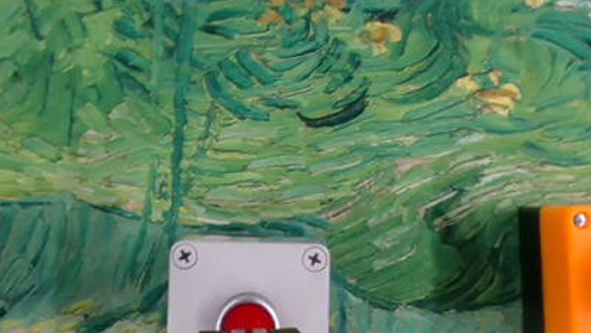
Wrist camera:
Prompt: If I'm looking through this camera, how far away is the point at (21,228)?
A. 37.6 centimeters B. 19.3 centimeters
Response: A

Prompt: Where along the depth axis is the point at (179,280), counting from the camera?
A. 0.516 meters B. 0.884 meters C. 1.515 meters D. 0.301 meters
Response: D

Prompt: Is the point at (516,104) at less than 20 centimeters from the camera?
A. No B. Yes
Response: A

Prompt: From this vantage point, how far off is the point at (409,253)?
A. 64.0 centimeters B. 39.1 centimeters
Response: B

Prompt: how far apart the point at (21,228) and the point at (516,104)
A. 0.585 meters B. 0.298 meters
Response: B

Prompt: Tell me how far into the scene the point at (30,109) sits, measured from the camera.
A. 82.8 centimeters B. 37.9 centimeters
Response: B

